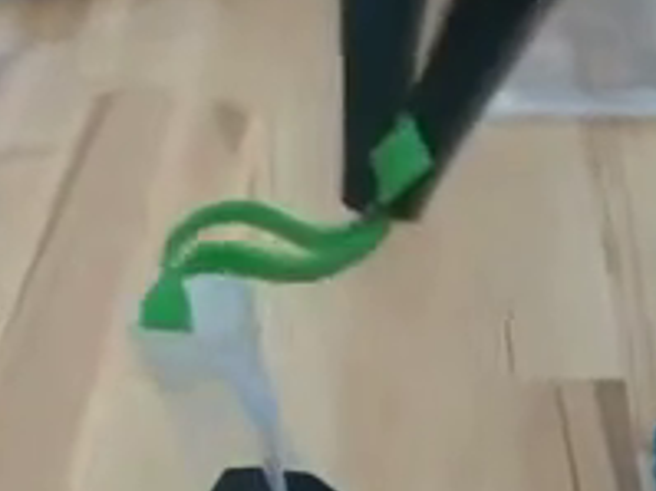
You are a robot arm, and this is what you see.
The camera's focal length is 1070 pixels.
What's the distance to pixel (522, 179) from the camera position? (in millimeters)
Approximately 432 millimeters

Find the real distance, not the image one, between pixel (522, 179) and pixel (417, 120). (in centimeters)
Approximately 29 centimeters

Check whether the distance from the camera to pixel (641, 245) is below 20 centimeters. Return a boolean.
False

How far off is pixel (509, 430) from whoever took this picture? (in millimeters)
Approximately 337 millimeters

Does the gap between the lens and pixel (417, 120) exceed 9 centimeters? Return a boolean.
True

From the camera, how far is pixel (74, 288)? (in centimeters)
Approximately 41 centimeters

